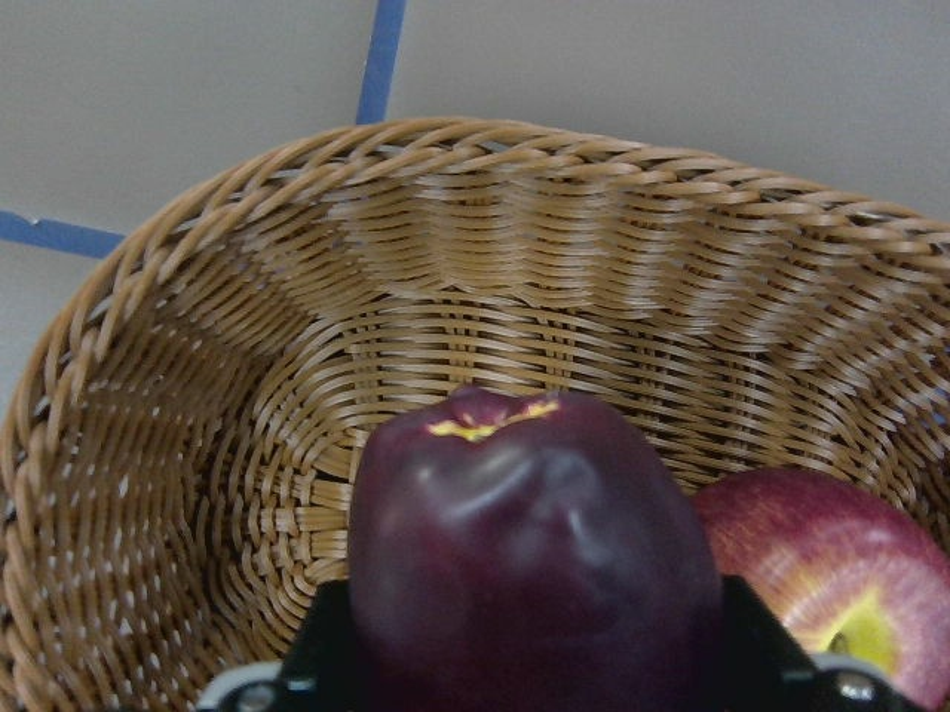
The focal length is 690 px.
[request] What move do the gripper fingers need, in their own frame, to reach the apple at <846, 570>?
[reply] 8.3 centimetres to the right, 0.0 centimetres up, 1.8 centimetres forward.
